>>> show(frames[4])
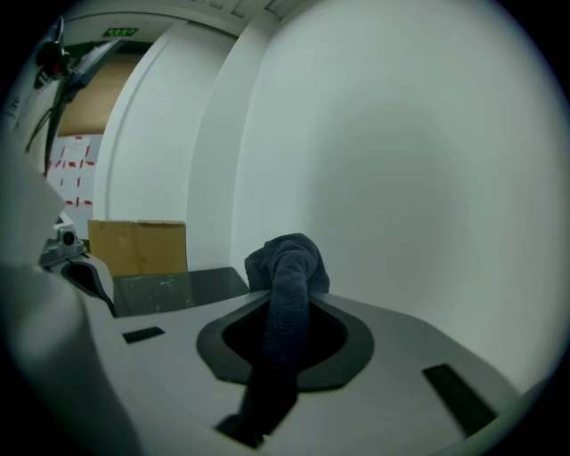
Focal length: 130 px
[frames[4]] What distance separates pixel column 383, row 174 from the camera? Depth: 6.1 in.
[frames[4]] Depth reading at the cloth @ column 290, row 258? About 4.2 in from the camera.
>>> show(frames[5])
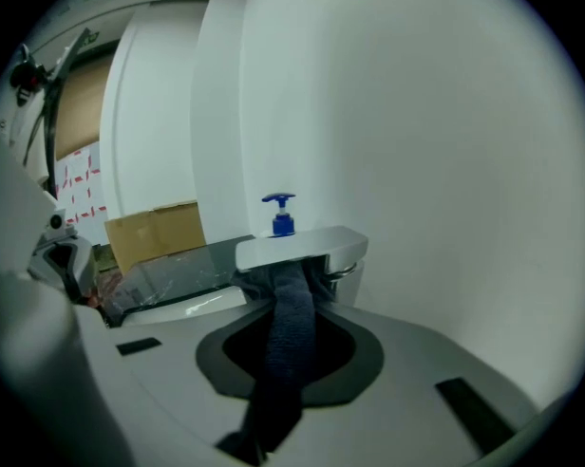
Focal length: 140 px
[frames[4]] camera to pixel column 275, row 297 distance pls Maybe 3.3 in.
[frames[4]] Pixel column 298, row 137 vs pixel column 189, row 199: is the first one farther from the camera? No.
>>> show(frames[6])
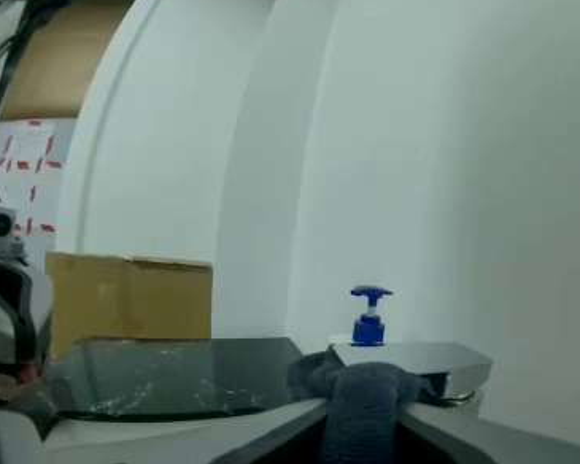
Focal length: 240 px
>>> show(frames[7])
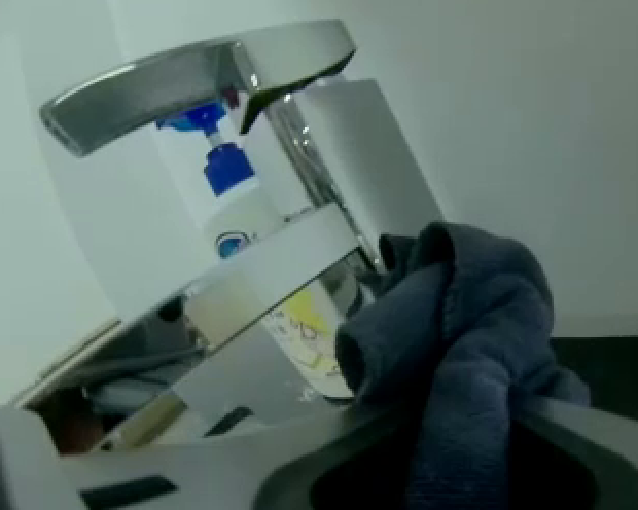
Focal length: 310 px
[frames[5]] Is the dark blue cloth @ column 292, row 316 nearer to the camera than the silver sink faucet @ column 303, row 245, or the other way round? The dark blue cloth, by the look of it.
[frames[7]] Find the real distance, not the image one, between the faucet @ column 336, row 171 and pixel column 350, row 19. I get 4.5 in.
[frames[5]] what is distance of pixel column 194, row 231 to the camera Maybe 30.8 in.
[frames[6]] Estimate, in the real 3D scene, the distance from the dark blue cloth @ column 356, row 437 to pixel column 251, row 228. 23.4 in or so.
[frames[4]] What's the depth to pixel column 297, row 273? Its depth is about 3.8 in.
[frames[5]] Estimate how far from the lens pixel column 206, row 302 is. Approximately 10.8 in.
